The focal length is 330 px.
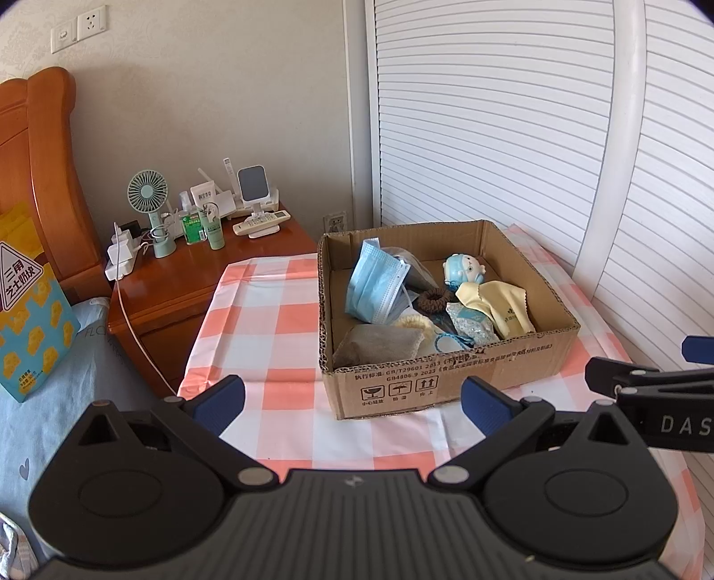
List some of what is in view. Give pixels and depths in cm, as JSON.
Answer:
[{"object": "checked tablecloth", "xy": [277, 308], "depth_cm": 44.7}, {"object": "blue face mask", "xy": [377, 286], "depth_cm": 38.2}, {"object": "yellow cloth", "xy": [500, 303], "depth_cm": 37.8}, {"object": "grey pouch", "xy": [379, 343], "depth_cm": 32.5}, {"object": "small blue doll", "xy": [463, 270], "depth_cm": 40.1}, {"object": "brown scrunchie", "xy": [433, 297], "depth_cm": 40.7}]

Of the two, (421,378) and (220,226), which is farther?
(220,226)

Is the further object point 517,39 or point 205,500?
point 517,39

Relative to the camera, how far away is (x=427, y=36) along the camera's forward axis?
1.897ft

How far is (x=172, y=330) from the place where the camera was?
607mm

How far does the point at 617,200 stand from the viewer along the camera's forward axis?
346mm

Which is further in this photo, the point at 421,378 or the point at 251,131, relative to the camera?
the point at 251,131

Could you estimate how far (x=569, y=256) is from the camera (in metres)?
0.502

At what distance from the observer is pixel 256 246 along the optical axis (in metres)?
0.701

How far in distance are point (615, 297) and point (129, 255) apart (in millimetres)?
962

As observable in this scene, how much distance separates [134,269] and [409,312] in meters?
0.659

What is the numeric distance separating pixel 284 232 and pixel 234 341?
40.4cm

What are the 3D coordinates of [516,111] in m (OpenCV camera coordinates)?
(0.301, -0.348, 0.485)

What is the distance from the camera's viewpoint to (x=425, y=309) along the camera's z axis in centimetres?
38.4

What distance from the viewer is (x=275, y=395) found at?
1.102ft

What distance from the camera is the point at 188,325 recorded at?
620mm

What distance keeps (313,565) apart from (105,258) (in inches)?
34.21

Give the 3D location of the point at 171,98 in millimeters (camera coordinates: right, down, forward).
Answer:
(-483, -539, 669)
